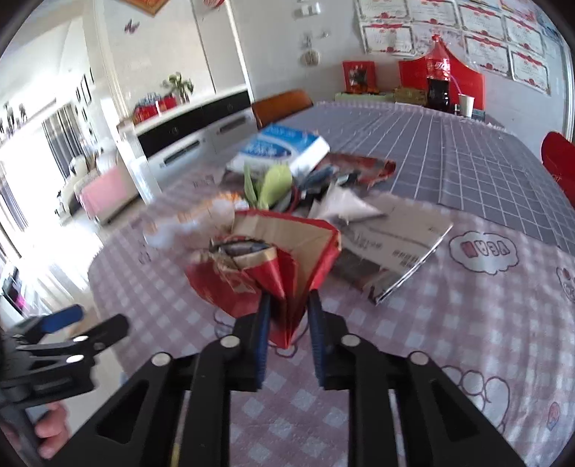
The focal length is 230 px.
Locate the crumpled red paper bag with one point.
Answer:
(270, 263)

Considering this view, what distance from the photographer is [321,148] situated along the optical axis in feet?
1.050

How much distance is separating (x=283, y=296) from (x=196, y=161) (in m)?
1.298

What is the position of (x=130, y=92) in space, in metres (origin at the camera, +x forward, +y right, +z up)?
(0.952, -0.966, 0.885)

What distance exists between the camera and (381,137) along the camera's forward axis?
43.5cm

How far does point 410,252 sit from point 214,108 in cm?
141.3

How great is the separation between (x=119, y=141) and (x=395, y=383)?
1.595m

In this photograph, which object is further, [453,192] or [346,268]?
[453,192]

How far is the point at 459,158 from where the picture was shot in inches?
12.57

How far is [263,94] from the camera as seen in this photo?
1.384 metres

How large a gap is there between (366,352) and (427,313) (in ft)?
0.358

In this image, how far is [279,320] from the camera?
0.359ft

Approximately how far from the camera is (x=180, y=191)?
40.2cm

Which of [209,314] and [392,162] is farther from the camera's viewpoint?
[392,162]

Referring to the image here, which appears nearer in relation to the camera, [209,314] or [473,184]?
[209,314]

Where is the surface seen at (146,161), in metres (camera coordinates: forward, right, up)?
(0.947, -0.706, 0.372)

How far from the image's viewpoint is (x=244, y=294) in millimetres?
125

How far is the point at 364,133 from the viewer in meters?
0.468
